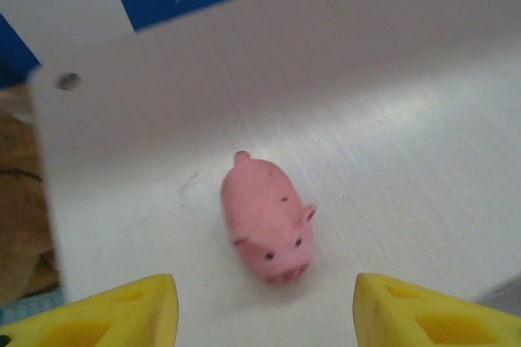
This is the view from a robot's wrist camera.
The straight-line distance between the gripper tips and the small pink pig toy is 4.4 cm.
